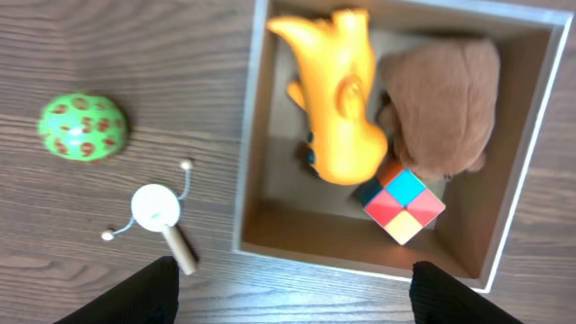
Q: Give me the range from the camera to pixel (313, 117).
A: It's about 10.0 in away.
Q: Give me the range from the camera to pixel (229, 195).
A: It's about 13.0 in away.
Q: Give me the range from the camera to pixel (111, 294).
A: It's about 2.8 in away.
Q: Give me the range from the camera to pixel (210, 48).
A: It's about 11.9 in away.
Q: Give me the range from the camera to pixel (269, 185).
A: It's about 12.6 in away.
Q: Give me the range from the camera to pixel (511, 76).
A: It's about 8.6 in away.
